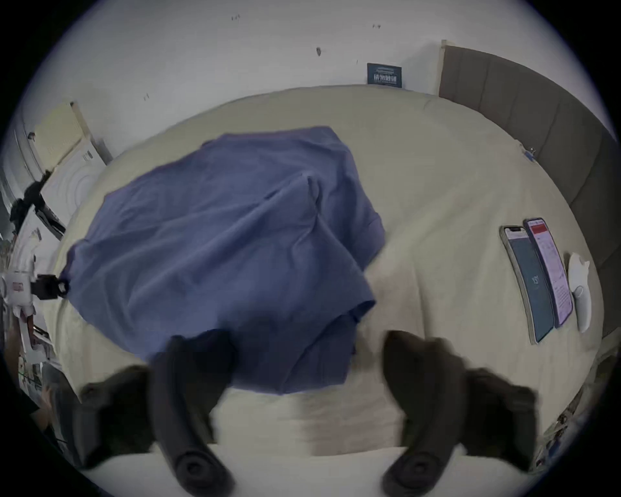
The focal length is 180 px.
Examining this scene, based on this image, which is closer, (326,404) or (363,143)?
(326,404)

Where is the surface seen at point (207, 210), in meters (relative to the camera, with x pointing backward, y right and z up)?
(-0.241, -0.152, 0.057)

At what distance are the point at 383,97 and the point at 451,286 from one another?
58.6cm

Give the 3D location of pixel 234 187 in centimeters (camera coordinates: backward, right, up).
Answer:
(-25.5, -11.5, 9.3)

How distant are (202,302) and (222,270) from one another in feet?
0.138

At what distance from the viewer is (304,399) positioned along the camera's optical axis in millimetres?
102

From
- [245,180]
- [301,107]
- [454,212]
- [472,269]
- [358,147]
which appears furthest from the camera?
[301,107]

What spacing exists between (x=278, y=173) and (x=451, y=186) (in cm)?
23.7

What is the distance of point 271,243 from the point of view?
204mm

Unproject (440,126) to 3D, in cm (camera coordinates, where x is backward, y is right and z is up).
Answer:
(-27.0, 27.7, 26.3)

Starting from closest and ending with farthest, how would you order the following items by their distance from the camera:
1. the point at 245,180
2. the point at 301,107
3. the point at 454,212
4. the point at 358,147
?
the point at 454,212
the point at 358,147
the point at 245,180
the point at 301,107

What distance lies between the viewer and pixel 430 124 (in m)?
0.274

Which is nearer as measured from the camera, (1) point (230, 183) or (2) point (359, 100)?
(1) point (230, 183)

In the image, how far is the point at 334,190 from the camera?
23.3 centimetres

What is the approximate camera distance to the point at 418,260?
0.136 meters

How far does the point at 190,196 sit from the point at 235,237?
155 millimetres

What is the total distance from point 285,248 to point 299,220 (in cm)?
3.7

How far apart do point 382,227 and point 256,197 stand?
0.168m

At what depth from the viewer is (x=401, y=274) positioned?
0.133m

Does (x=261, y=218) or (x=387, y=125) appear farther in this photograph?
(x=387, y=125)

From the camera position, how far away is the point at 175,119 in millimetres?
683

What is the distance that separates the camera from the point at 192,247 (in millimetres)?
210

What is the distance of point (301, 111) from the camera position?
349 millimetres
